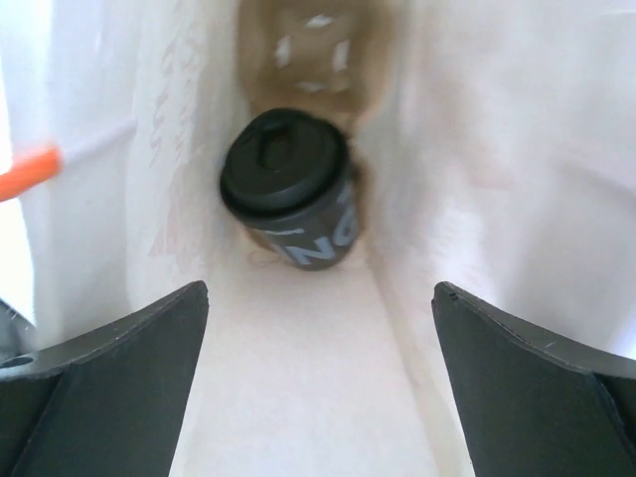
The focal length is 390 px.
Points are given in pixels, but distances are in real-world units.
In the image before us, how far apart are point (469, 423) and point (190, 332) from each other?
91mm

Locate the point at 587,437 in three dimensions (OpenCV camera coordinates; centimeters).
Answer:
(4.4, 3.3, 6.4)

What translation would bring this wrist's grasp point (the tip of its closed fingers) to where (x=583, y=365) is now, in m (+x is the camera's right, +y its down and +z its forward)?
(0.048, 0.005, -0.081)

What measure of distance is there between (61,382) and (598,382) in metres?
0.09

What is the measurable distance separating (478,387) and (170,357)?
87mm

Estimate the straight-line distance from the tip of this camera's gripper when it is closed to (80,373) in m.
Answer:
0.09

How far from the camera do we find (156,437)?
4.02 inches

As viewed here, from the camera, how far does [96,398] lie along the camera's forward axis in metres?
0.08

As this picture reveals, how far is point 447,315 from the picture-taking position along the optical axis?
0.434 feet

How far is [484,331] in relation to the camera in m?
0.10

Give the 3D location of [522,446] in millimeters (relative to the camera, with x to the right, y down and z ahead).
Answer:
(43, 44, 83)

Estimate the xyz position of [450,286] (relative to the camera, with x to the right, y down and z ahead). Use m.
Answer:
(0.043, 0.015, 0.131)

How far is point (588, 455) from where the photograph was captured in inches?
2.58

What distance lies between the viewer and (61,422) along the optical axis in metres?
0.07

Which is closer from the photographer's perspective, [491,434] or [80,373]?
[80,373]

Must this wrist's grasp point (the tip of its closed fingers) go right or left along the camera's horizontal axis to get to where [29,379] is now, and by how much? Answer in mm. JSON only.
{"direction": "left", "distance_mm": 44}

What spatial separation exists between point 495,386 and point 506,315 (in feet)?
0.06

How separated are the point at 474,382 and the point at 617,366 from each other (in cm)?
4.5

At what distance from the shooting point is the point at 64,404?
0.07 metres

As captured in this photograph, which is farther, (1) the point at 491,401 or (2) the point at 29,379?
(1) the point at 491,401

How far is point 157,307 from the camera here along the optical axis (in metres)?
0.11

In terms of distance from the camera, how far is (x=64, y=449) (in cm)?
6.8

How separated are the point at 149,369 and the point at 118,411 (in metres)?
0.01
